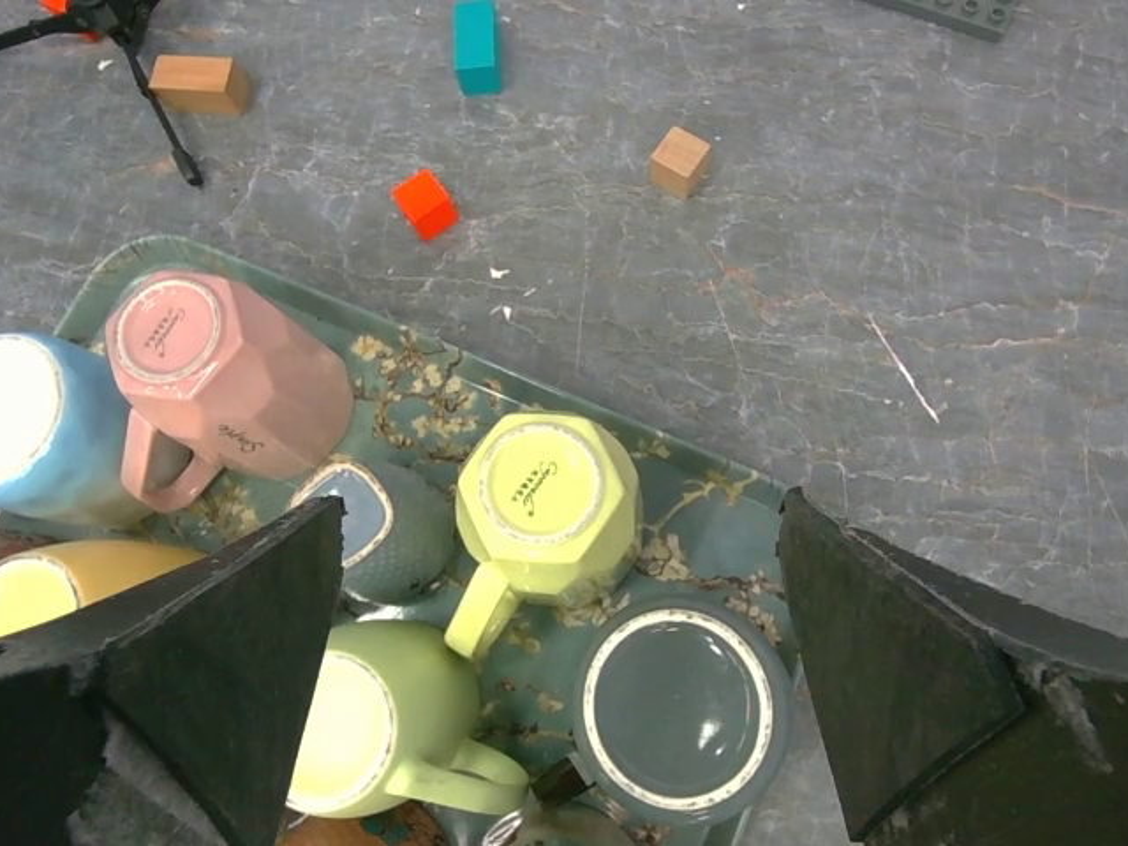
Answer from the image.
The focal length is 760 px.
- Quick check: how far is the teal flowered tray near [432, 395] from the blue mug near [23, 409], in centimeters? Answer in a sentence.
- The distance separating the teal flowered tray near [432, 395] and the blue mug near [23, 409] is roughly 18.9 cm.
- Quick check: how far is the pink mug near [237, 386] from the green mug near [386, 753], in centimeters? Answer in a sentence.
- The distance separating the pink mug near [237, 386] and the green mug near [386, 753] is roughly 16.4 cm.
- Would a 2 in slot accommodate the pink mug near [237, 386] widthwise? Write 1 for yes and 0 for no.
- 0
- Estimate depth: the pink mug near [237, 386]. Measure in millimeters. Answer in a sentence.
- The distance from the camera to the pink mug near [237, 386] is 326 mm.
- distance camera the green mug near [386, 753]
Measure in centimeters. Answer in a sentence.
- In camera coordinates, the green mug near [386, 753] has a depth of 27.7 cm.
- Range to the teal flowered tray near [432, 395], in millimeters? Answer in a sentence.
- In this image, the depth of the teal flowered tray near [432, 395] is roughly 422 mm.
